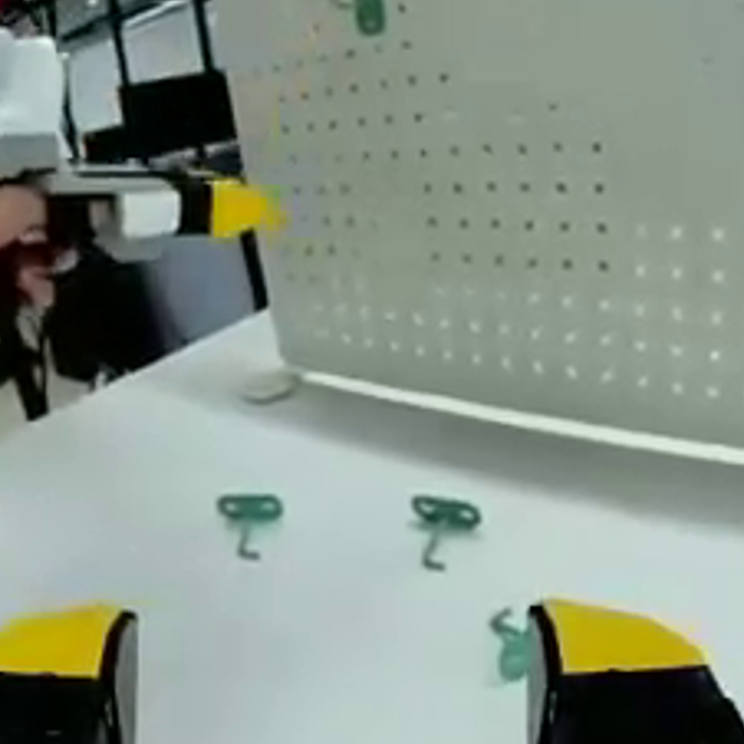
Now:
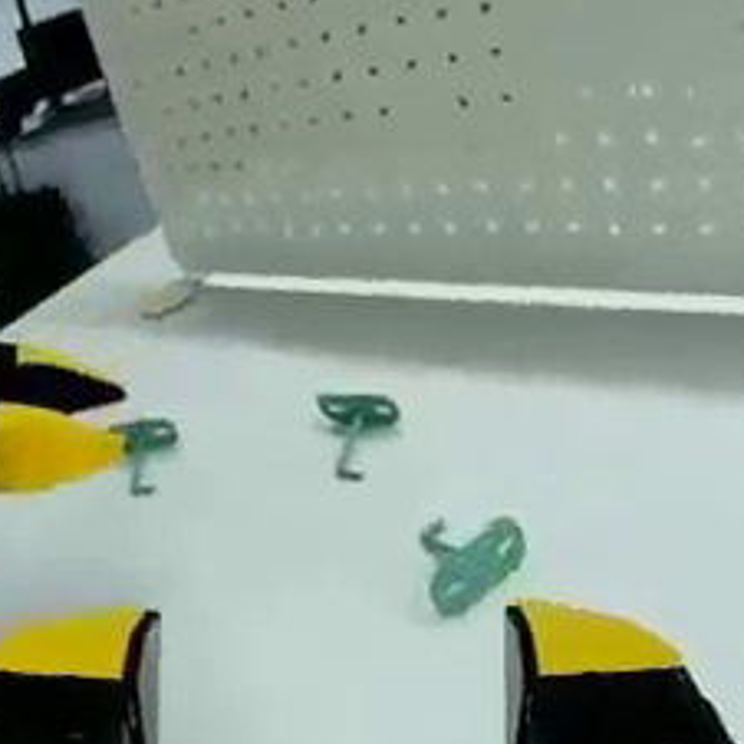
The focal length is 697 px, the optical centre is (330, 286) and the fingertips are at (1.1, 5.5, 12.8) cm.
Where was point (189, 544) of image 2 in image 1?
[282, 609]
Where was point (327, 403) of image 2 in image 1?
[420, 502]
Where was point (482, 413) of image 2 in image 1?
[542, 528]
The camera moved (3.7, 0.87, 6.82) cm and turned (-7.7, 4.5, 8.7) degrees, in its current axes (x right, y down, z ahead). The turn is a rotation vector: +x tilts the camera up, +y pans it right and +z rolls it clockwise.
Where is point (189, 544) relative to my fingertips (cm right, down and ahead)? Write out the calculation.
Match in image 1: (282, 609)
Lens distortion: too large to triangulate
Depth ≈ 30.5 cm
Right of the camera ≈ -6.6 cm
Down from the camera ≈ 12.1 cm
From the fingertips = (right, down, depth) - fingertips = (-6.6, 12.1, 30.5) - (1.1, 5.5, 12.8) = (-7.7, 6.6, 17.7) cm
Between the fingers? no
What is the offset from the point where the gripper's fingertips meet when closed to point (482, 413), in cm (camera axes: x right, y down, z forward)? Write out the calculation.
Match in image 1: (542, 528)
Lens distortion: too large to triangulate
Depth ≈ 33.5 cm
Right of the camera ≈ 7.5 cm
Down from the camera ≈ 6.3 cm
From the fingertips = (right, down, depth) - fingertips = (7.5, 6.3, 33.5) - (1.1, 5.5, 12.8) = (6.4, 0.8, 20.7) cm
Between the fingers? no
